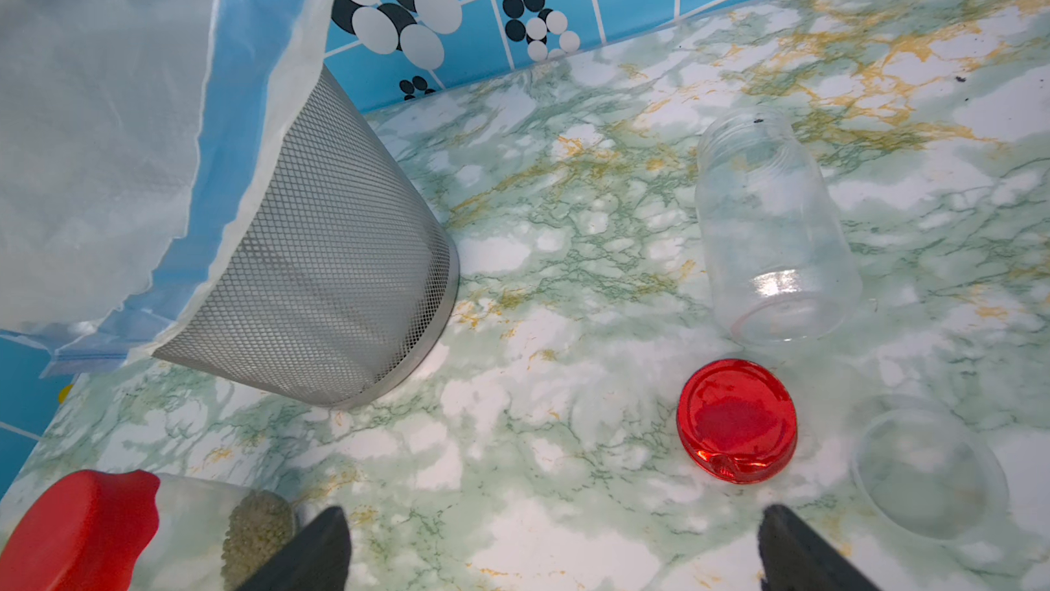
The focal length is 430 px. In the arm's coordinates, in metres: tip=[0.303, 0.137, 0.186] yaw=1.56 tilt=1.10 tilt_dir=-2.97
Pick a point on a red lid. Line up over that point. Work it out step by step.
Red lid: at (80, 538)
Spot straight below the gripper: (654, 575)
Error right in the image ≈ -0.256 m
Error up in the image ≈ 0.010 m
Image right, in the arm's axes = (cos(yaw), sin(yaw)) = (cos(1.56), sin(1.56)) = (0.011, 1.000)
Image up, in the arm's axes = (-sin(yaw), cos(yaw)) = (-1.000, 0.011)
Move = error right × image right + error up × image up = -0.256 × (0.011, 1.000) + 0.010 × (-1.000, 0.011) = (-0.013, -0.256) m
Target = tip + move = (0.303, 0.137) + (-0.013, -0.256) = (0.290, -0.119) m
Distance to move = √((-0.013)² + (-0.256)²) = 0.256 m
Already lined up (within 0.02 m)? 0.256 ≥ 0.02, so no
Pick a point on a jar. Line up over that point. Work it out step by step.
Jar: at (127, 549)
Spot straight below the gripper: (654, 575)
Error right in the image ≈ -0.252 m
Error up in the image ≈ 0.007 m
Image right, in the arm's axes = (cos(yaw), sin(yaw)) = (cos(1.56), sin(1.56)) = (0.011, 1.000)
Image up, in the arm's axes = (-sin(yaw), cos(yaw)) = (-1.000, 0.011)
Move = error right × image right + error up × image up = -0.252 × (0.011, 1.000) + 0.007 × (-1.000, 0.011) = (-0.010, -0.252) m
Target = tip + move = (0.303, 0.137) + (-0.010, -0.252) = (0.293, -0.115) m
Distance to move = √((-0.010)² + (-0.252)²) = 0.252 m
Already lined up (within 0.02 m)? 0.252 ≥ 0.02, so no
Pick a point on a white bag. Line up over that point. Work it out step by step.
White bag: at (102, 98)
Spot straight below the gripper: (654, 575)
Error right in the image ≈ -0.135 m
Error up in the image ≈ 0.116 m
Image right, in the arm's axes = (cos(yaw), sin(yaw)) = (cos(1.56), sin(1.56)) = (0.011, 1.000)
Image up, in the arm's axes = (-sin(yaw), cos(yaw)) = (-1.000, 0.011)
Move = error right × image right + error up × image up = -0.135 × (0.011, 1.000) + 0.116 × (-1.000, 0.011) = (-0.117, -0.134) m
Target = tip + move = (0.303, 0.137) + (-0.117, -0.134) = (0.186, 0.003) m
Distance to move = √((-0.117)² + (-0.134)²) = 0.178 m
Already lined up (within 0.02 m)? 0.178 ≥ 0.02, so no
